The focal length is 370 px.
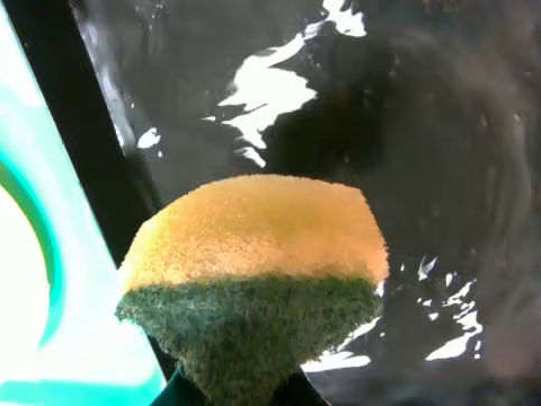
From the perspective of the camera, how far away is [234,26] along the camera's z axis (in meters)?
0.15

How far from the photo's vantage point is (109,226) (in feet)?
0.53

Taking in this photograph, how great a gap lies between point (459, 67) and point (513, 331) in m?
0.12

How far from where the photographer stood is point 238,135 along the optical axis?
16.2cm

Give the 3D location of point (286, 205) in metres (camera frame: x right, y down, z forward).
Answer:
(0.003, 0.001, 0.079)

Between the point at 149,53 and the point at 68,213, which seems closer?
the point at 149,53

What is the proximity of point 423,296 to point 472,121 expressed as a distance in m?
0.08

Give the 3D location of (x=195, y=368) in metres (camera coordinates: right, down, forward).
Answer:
(-0.013, 0.030, 0.065)

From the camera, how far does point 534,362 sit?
0.18 m

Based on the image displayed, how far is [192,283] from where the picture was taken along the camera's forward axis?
6.9 cm

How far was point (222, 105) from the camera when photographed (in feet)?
0.52

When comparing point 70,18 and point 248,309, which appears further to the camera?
point 70,18

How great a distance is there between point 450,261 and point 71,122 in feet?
0.57

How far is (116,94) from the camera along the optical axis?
0.16 meters

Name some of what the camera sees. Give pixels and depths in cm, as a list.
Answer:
- yellow sponge (254,259): 7.0 cm
- narrow black tray (423,147): 15.4 cm

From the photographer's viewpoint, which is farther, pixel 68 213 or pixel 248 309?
pixel 68 213

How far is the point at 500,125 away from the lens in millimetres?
146

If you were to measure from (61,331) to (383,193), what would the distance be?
21.3 cm
